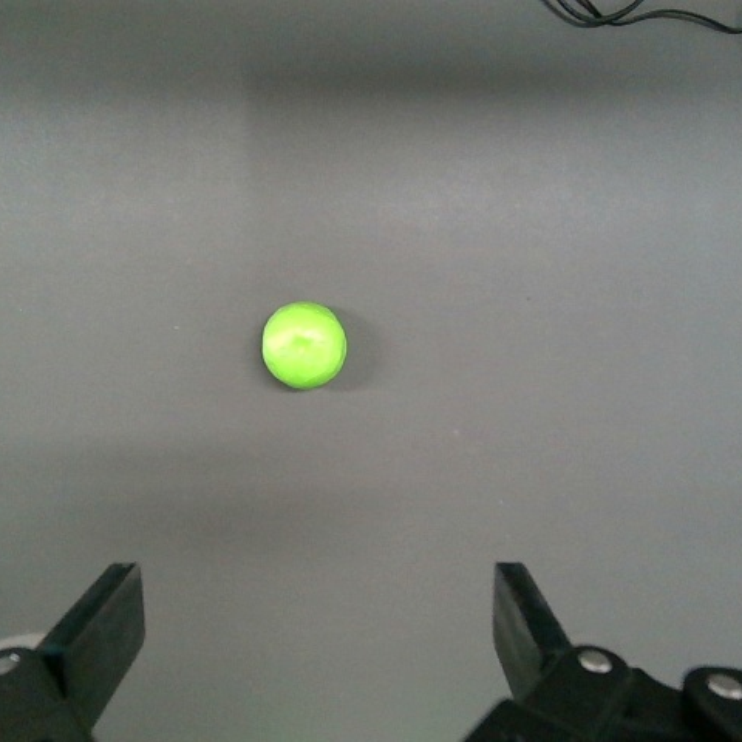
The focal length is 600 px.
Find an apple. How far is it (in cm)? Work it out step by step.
Pixel: (305, 345)
Opposite edges: (304, 302), (304, 390)
Size in the image = 390 - 302 = 88 px
Real size ≈ 7.8 cm
Distance from the camera = focal length · real size / size in the image = 600 · 7.8 / 88 = 53.2 cm
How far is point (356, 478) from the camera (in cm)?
60.9
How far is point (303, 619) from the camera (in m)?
0.633
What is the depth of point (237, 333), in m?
0.587
